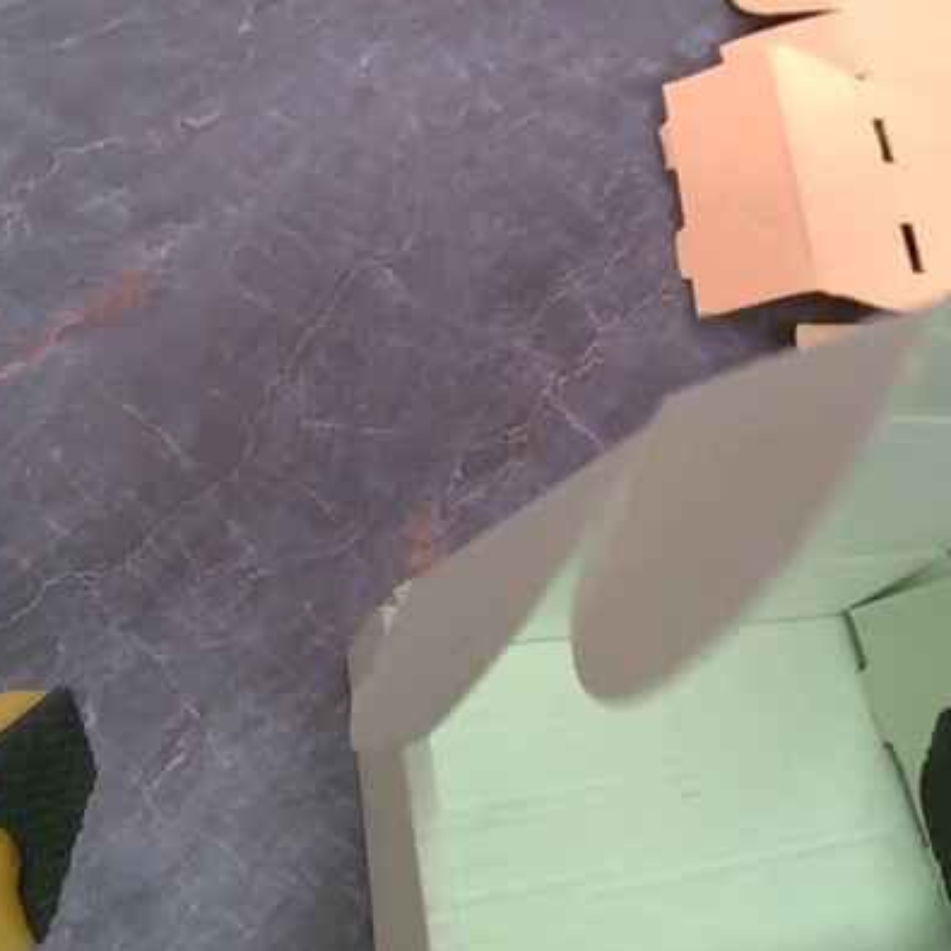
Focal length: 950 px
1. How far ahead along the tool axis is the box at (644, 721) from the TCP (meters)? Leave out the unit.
0.105
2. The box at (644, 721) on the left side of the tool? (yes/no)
no
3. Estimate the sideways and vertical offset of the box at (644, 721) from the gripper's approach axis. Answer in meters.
0.034 right; 0.103 down
